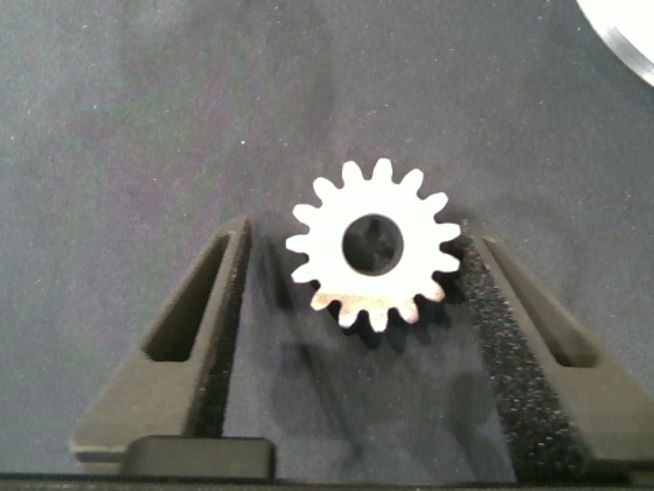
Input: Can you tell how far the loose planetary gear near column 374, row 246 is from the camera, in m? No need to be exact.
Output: 0.13 m
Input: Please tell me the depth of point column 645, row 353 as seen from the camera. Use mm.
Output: 134 mm
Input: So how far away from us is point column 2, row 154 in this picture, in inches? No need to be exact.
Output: 5 in
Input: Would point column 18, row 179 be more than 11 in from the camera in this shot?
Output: No
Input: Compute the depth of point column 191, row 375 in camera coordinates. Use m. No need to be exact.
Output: 0.07 m
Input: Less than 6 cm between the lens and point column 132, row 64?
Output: No
